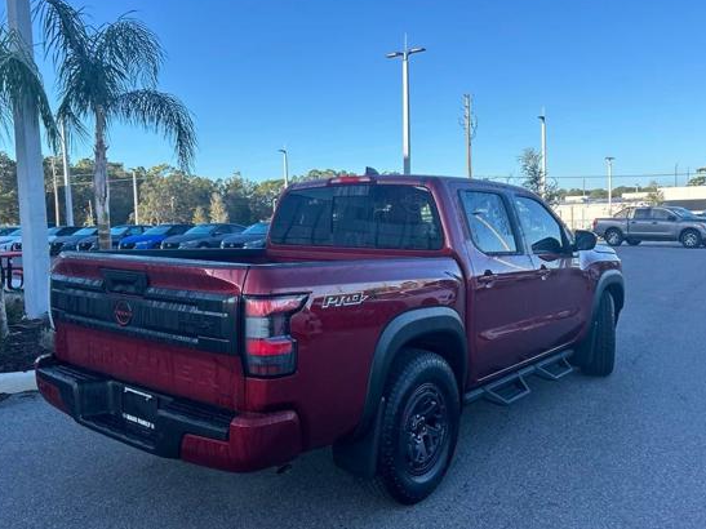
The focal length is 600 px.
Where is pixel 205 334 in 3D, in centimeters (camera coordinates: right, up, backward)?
(-67, -32, -269)

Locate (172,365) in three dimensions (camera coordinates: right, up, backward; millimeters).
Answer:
(-890, -499, -2905)

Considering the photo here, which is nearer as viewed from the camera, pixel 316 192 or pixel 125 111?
pixel 316 192

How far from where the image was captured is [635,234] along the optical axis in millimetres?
28668

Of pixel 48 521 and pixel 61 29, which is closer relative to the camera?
pixel 48 521

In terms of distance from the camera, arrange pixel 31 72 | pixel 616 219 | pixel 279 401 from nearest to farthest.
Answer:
pixel 279 401 → pixel 31 72 → pixel 616 219

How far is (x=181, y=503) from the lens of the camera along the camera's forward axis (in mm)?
3444

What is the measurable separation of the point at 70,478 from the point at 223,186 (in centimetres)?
6957

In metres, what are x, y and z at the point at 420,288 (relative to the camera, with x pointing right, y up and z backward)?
(0.38, -0.14, -3.37)

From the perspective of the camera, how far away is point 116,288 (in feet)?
10.3

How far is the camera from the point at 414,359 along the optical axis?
340cm

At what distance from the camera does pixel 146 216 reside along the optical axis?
63.9m

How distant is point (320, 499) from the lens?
354 cm

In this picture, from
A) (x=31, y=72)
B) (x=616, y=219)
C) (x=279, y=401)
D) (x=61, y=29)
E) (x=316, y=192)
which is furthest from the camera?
(x=616, y=219)

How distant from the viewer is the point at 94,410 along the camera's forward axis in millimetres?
3232

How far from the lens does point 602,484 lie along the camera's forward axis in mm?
3753

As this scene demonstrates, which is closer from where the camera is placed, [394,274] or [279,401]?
[279,401]

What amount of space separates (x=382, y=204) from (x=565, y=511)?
7.33 ft

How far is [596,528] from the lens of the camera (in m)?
3.24

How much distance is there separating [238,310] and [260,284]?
152mm

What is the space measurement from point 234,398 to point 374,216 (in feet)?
6.55

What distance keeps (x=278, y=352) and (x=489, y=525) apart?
5.38ft

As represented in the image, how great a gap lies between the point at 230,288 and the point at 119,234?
1170 inches
